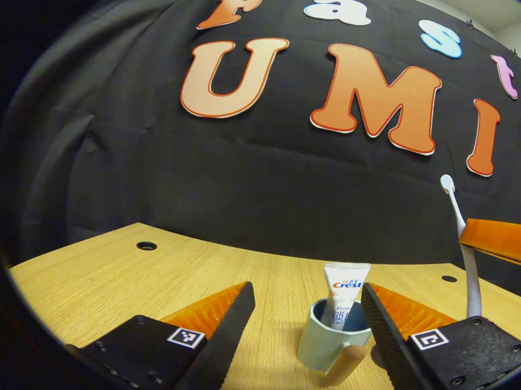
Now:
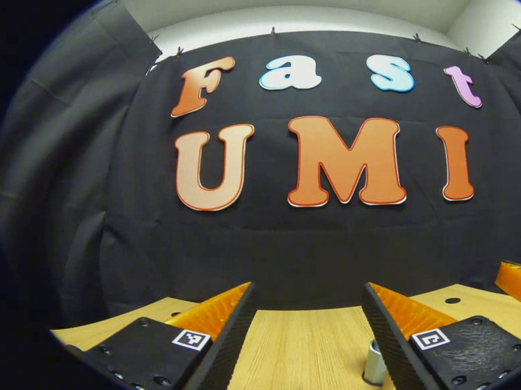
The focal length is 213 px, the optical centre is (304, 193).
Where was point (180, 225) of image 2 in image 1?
[173, 134]
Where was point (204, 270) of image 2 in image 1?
[187, 188]
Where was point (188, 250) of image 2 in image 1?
[176, 163]
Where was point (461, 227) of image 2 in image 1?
[476, 204]
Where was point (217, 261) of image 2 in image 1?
[205, 179]
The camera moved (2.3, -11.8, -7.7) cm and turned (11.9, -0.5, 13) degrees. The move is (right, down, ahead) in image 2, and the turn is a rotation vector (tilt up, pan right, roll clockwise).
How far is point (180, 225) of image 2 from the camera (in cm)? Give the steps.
Same point in image 1: (173, 134)
Lens distortion: too large to triangulate
Depth ≈ 60.5 cm
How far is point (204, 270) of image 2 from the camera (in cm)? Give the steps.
Same point in image 1: (187, 188)
Lens distortion: too large to triangulate
Depth ≈ 59.1 cm
